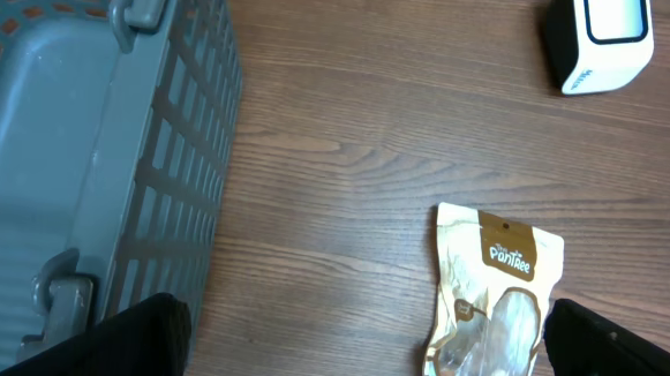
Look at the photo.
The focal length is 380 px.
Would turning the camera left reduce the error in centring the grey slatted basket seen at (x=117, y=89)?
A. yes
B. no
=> A
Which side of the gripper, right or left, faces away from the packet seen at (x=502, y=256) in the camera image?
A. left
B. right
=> A
